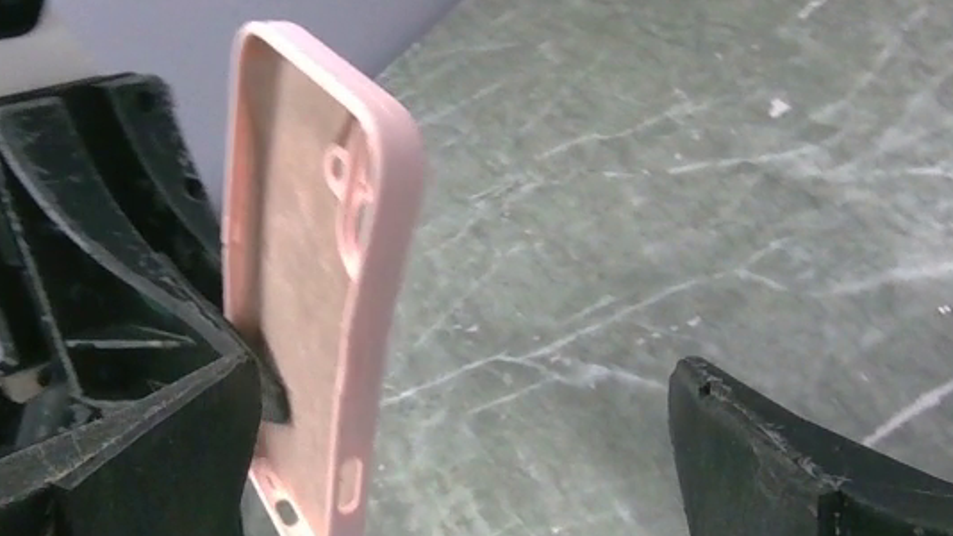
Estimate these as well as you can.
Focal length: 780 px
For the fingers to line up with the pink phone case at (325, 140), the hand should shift 3.3 centimetres left.
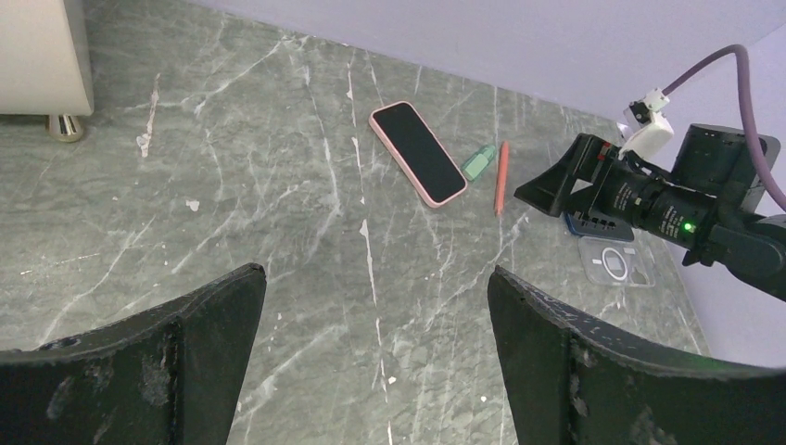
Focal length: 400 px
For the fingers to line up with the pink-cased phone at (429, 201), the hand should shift 5.1 centimetres right.
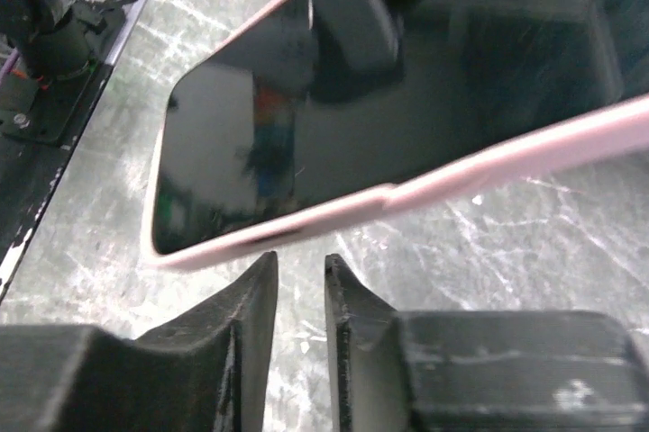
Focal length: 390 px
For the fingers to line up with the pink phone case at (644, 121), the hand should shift 5.3 centimetres right.
